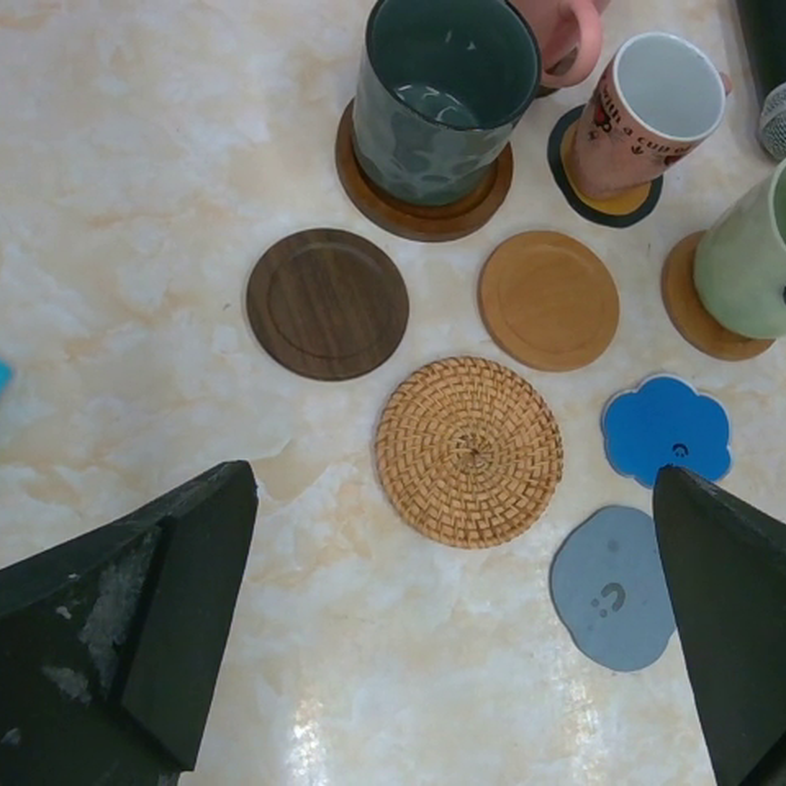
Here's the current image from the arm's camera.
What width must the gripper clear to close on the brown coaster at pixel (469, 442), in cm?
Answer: Somewhere near 10.4 cm.
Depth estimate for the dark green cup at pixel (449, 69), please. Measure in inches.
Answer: The depth is 15.9 in.
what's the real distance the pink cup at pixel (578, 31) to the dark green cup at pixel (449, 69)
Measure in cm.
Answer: ~7.5 cm
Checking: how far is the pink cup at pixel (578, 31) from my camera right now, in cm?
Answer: Estimated at 37.6 cm.
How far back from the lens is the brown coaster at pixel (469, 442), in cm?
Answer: The camera is 39.7 cm from the brown coaster at pixel (469, 442).
